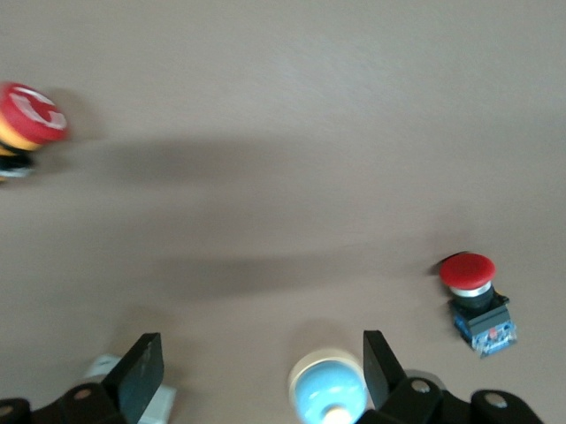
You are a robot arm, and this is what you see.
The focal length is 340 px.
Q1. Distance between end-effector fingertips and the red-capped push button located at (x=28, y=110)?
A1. 7.2 inches

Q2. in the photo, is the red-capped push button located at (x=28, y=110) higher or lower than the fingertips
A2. higher

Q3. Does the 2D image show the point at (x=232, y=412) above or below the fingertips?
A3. below

